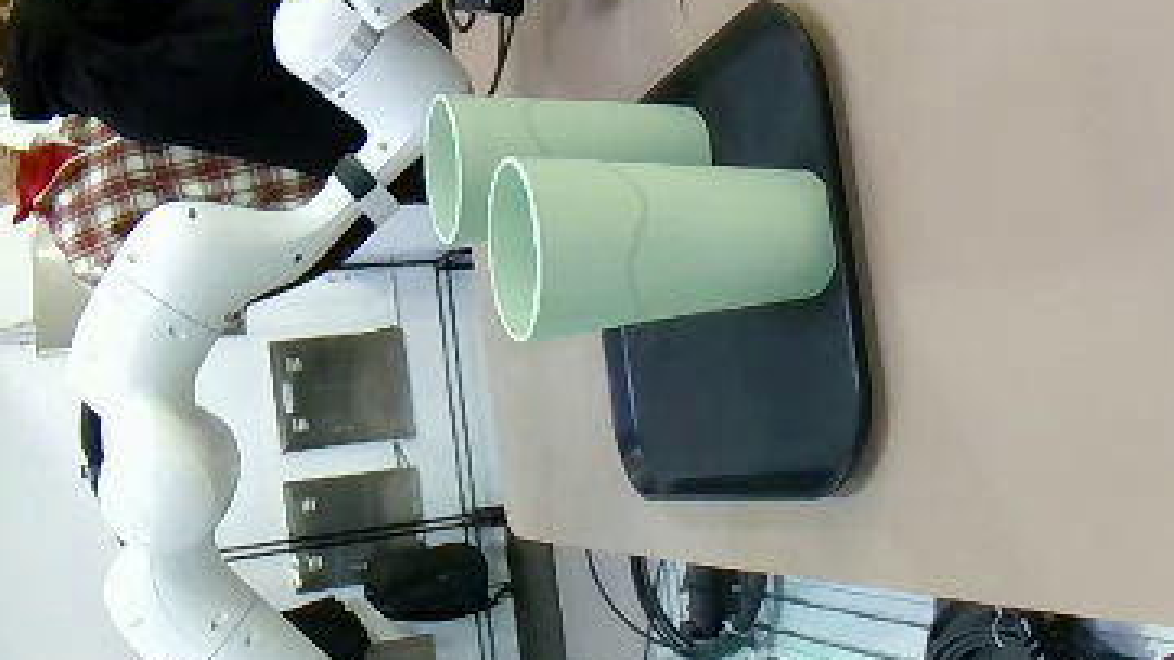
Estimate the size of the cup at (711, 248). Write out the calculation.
Actual size ~ 17.1 cm
Endpoints: (489, 248), (834, 248)
Apparent size = 834 - 489 = 345 px
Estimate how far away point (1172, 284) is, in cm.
37.5
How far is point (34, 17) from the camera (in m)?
1.758
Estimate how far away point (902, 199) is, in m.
0.518
